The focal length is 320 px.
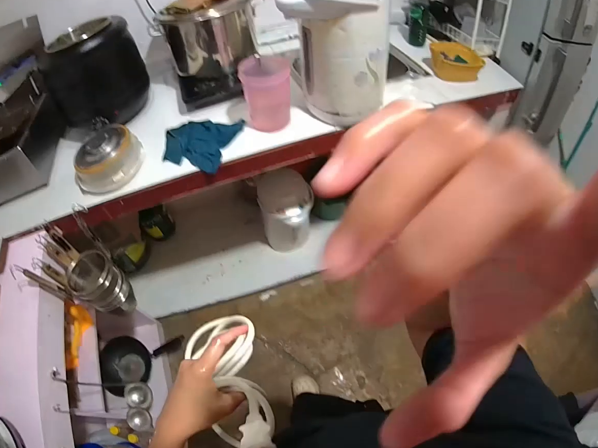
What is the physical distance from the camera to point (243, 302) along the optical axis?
4.767 ft

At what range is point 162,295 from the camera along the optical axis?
4.507 feet

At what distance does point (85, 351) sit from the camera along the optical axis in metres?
0.829

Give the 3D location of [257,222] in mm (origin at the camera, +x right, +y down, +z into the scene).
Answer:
(-196, -9, 1497)

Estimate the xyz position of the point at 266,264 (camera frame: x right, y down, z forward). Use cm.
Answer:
(-15.0, 19.3, 148.2)

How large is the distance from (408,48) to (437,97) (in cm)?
33.6

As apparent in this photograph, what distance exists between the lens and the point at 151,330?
4.116 feet

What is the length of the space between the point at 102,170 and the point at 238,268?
36.02 inches

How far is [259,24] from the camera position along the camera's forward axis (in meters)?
1.099

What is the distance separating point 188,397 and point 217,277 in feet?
3.931

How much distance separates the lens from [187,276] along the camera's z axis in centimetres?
146.4

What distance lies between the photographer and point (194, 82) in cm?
88.8

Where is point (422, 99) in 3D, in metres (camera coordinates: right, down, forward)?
(0.377, -0.353, 0.833)

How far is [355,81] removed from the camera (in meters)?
0.673

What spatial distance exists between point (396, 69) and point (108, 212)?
102.0cm

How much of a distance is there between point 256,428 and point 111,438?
1.015m

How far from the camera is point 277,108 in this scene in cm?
67.7

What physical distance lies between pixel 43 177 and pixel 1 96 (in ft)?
0.994
